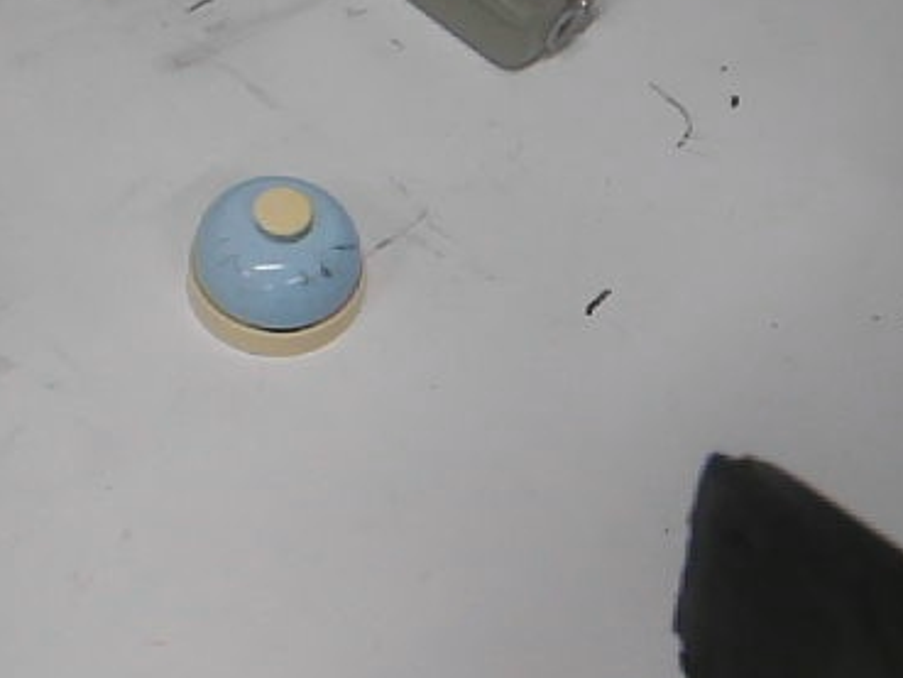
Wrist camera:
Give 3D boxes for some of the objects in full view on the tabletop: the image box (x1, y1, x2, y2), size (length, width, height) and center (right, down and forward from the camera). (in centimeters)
- blue dome button: [188, 176, 362, 355], [5.7, 4.5, 4.2], [-5.9, -2.2, 40.5] cm

